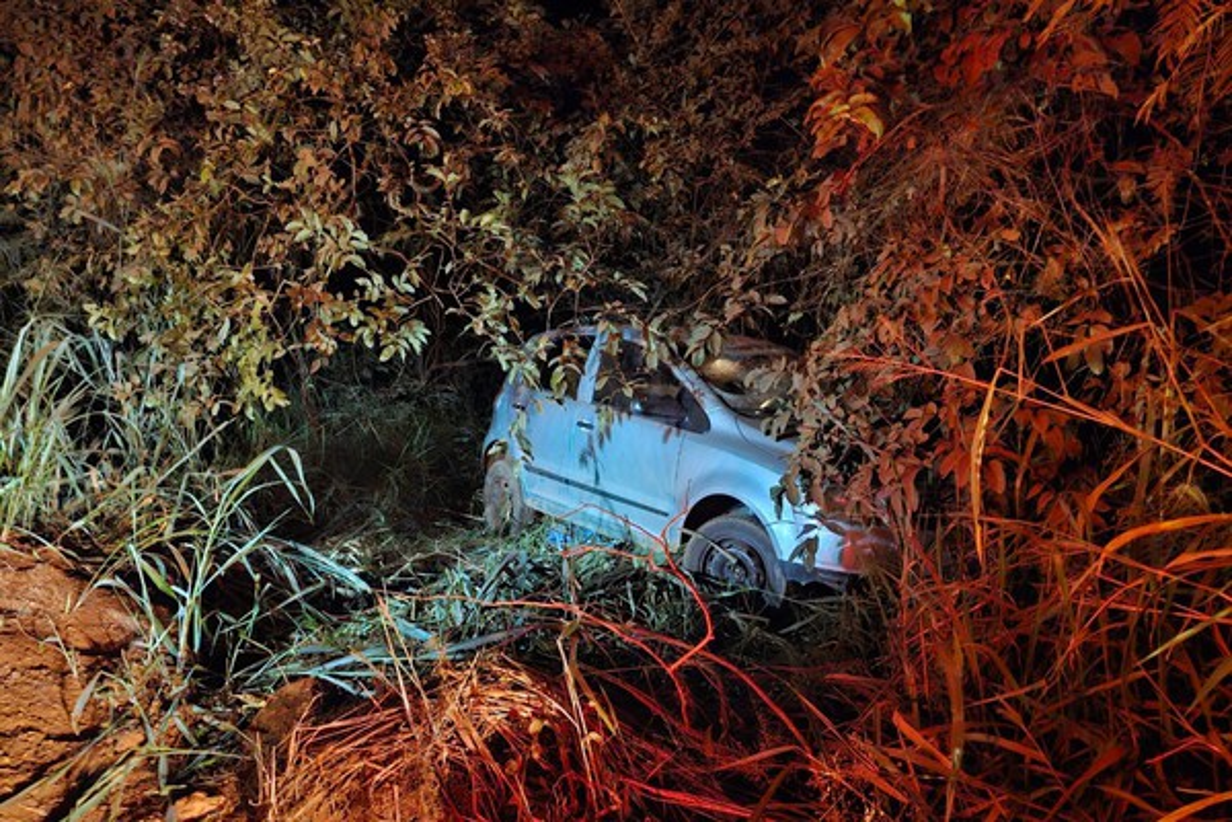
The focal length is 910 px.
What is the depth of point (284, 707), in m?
3.020
